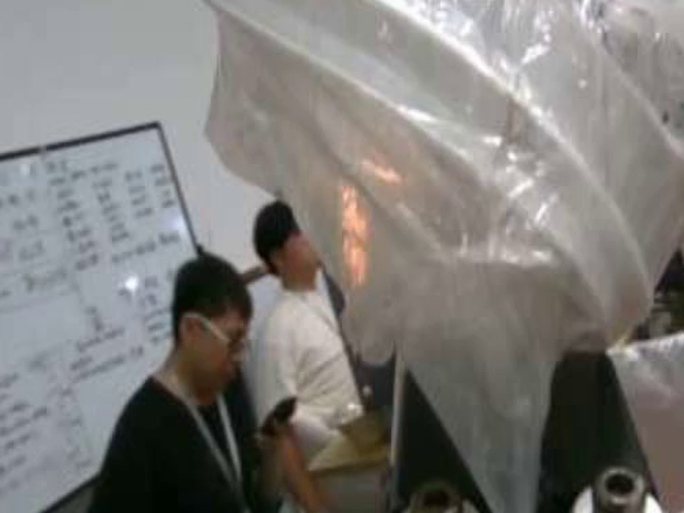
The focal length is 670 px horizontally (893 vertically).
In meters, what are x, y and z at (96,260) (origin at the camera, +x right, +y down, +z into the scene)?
(-0.836, 0.013, 2.446)

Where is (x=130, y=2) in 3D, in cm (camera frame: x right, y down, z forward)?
(-82.4, -75.9, 281.6)

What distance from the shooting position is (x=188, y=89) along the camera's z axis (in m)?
2.946

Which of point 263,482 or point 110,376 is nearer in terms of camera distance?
point 263,482

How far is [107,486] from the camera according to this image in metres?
1.682

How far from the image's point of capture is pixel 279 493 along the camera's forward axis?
6.396 feet

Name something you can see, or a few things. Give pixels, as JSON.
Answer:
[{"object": "clear plastic wrap", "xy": [441, 93]}]

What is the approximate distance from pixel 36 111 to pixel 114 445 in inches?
45.37

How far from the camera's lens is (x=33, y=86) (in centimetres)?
249.6

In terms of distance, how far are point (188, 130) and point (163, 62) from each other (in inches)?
8.89

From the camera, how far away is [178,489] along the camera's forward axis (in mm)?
1720

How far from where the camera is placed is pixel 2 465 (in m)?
2.124

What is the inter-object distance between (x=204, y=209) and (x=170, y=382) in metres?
1.182

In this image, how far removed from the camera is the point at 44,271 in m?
2.311

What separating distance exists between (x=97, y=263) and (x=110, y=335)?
19.4cm

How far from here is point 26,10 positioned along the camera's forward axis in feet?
8.273
